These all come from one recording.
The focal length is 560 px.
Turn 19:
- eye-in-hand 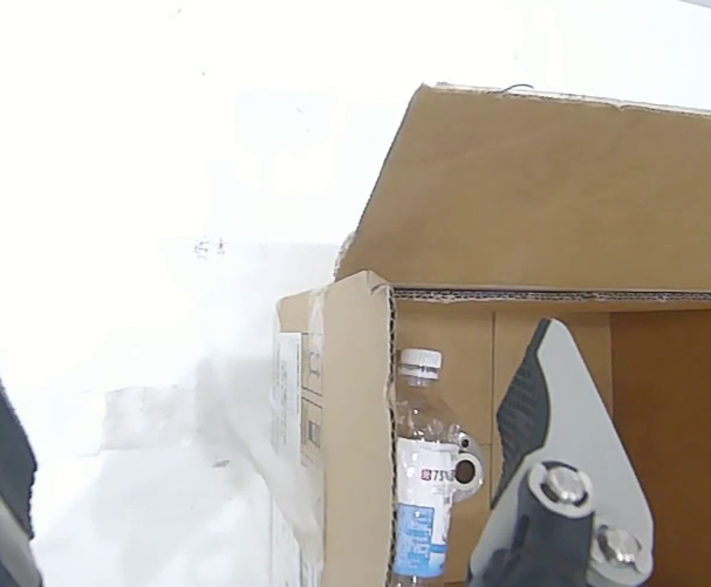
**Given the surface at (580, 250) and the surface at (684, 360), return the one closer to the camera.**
the surface at (580, 250)

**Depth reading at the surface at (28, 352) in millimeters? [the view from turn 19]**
approx. 379 millimetres

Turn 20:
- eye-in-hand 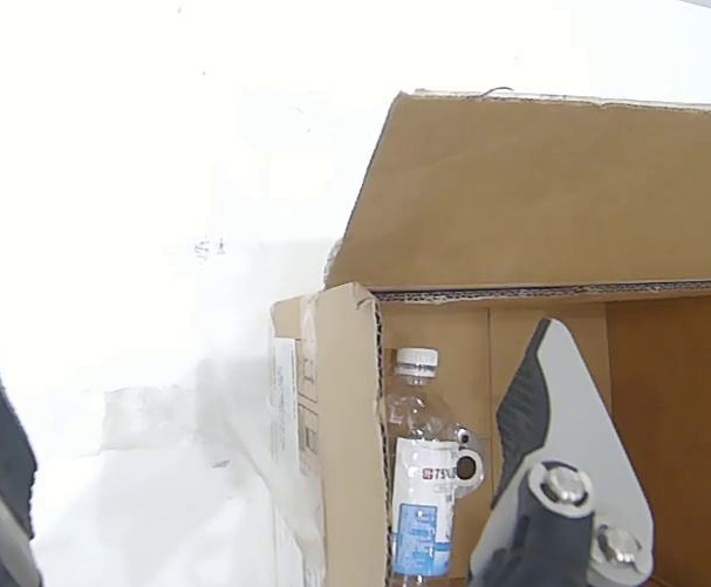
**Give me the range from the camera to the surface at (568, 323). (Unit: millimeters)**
approx. 518 millimetres

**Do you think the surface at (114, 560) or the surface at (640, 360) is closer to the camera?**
the surface at (114, 560)

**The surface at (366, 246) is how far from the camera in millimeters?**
approx. 267 millimetres

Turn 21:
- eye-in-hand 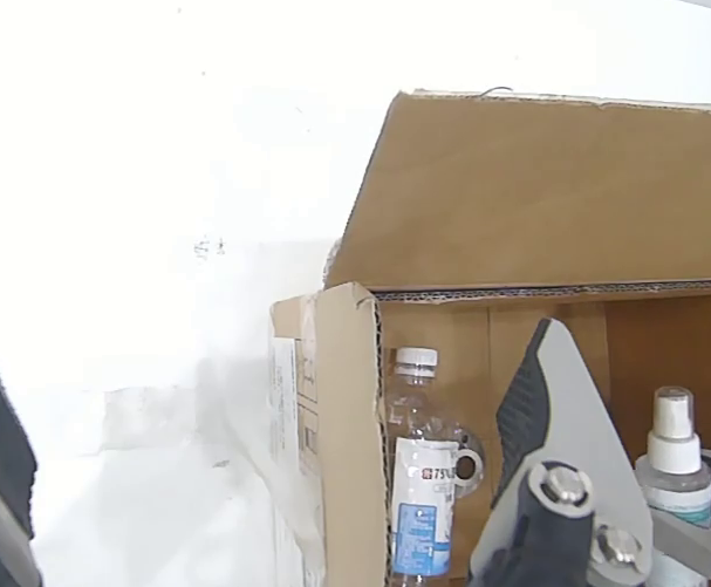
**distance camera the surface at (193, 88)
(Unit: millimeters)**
approx. 429 millimetres

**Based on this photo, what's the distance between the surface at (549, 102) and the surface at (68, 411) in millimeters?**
approx. 366 millimetres

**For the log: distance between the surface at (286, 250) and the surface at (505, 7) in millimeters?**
approx. 297 millimetres

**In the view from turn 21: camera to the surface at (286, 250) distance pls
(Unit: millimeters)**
approx. 448 millimetres

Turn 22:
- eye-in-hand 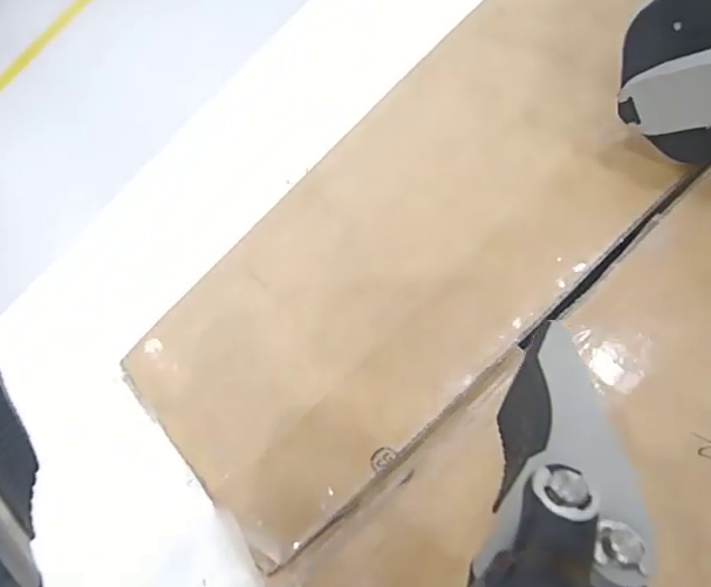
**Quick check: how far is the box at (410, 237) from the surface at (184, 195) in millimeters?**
approx. 330 millimetres

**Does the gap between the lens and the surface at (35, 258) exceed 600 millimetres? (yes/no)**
yes

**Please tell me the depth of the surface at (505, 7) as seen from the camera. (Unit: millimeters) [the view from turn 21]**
approx. 521 millimetres

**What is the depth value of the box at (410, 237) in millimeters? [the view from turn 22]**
approx. 230 millimetres

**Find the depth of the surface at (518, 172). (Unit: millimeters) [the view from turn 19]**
approx. 239 millimetres

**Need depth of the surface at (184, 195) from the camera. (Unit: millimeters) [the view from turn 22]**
approx. 499 millimetres

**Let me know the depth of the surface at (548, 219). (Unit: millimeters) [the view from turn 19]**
approx. 271 millimetres

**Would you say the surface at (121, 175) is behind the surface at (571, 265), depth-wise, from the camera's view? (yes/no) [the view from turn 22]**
yes

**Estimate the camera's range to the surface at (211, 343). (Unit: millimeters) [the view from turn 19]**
approx. 425 millimetres

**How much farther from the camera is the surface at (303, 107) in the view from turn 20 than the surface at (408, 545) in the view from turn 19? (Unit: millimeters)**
68 millimetres

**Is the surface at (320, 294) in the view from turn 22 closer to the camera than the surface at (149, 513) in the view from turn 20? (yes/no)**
yes

